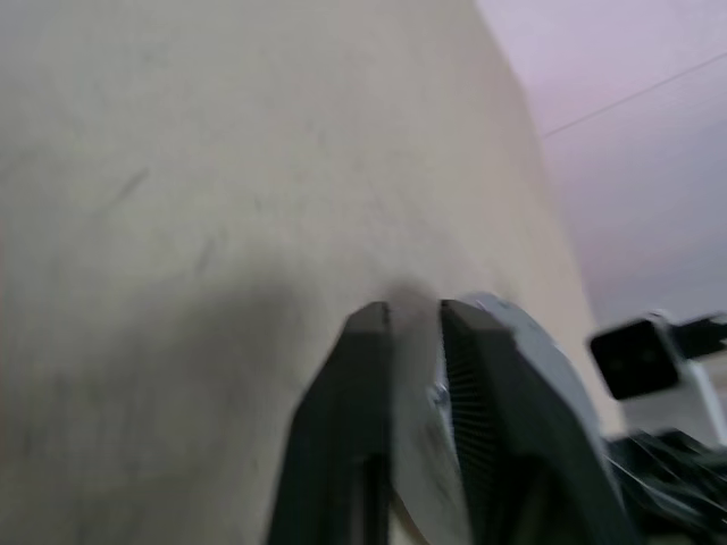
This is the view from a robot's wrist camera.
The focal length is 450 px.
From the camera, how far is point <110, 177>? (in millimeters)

91 mm

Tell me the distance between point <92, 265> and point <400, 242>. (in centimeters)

12.4 cm

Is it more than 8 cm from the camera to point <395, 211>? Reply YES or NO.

YES

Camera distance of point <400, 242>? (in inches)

7.4 in

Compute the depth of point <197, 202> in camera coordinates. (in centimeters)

10.7 cm

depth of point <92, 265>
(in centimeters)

8.3 cm

